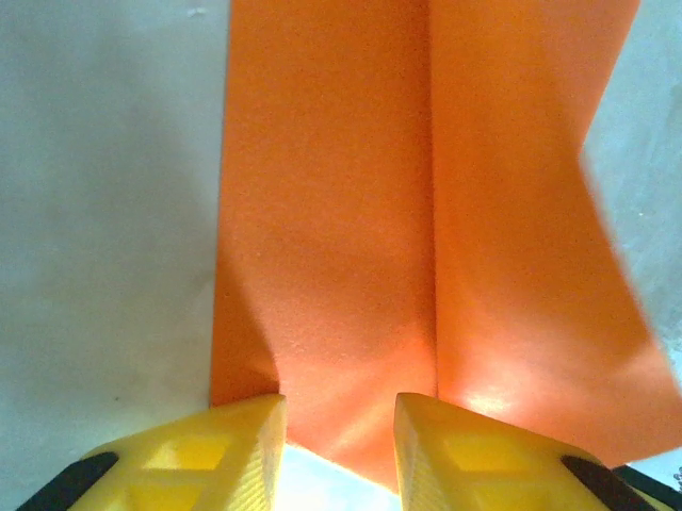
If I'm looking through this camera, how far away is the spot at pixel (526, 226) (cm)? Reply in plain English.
Roughly 10.7cm.

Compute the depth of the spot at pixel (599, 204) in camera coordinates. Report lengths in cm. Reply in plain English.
Estimated at 13.5cm.

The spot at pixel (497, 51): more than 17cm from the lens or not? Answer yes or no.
no

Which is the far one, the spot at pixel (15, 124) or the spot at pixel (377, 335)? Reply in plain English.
It's the spot at pixel (377, 335).

